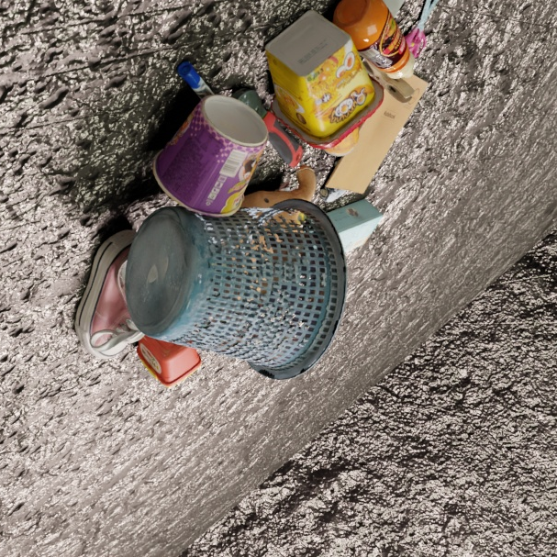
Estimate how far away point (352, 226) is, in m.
1.476
